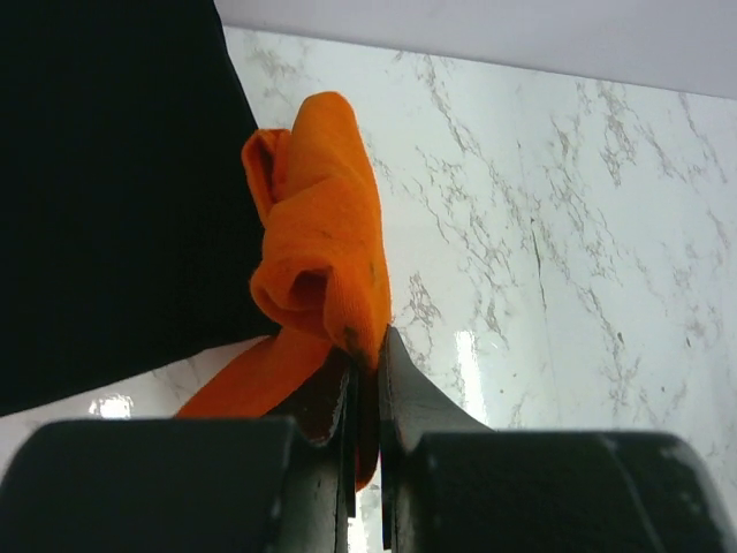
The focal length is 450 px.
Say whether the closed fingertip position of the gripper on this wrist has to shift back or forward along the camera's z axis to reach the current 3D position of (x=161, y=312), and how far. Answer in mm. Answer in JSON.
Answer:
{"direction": "forward", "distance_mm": 111}

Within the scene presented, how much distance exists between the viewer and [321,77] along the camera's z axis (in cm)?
40.0

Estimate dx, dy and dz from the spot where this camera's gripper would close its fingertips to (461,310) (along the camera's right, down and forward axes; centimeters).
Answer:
(8.5, 1.2, 28.6)

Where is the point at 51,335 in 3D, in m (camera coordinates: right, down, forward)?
(-0.181, 0.032, 0.249)

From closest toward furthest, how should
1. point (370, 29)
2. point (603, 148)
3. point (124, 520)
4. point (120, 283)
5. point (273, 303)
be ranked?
point (124, 520) < point (273, 303) < point (120, 283) < point (370, 29) < point (603, 148)

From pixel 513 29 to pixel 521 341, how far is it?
30.6cm

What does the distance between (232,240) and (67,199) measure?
0.093 m

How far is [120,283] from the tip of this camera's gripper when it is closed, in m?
0.179

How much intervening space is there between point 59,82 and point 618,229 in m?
0.559

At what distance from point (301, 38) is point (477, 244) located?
251 mm

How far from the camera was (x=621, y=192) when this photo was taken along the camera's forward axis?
0.551 metres

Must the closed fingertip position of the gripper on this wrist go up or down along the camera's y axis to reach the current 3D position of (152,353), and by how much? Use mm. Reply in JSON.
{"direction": "down", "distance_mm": 25}

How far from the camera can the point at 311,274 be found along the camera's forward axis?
0.132 m

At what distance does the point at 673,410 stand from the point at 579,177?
0.309 m

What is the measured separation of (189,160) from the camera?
270 millimetres

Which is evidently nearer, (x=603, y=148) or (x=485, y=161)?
(x=485, y=161)

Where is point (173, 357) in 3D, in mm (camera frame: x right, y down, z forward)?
(-120, 47, 267)

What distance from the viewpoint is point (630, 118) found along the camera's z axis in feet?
1.890

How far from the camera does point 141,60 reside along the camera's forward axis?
26.8 cm

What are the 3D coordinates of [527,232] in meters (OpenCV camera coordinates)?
(0.164, -0.050, 0.481)

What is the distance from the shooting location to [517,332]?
1.512 feet

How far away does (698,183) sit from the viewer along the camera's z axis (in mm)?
623

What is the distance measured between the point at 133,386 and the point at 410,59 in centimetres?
37.8

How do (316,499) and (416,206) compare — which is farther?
(416,206)

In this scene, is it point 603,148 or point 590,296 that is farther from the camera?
point 603,148

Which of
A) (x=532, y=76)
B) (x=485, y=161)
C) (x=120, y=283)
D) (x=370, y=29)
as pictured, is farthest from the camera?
(x=532, y=76)

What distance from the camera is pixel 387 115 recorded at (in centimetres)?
42.4
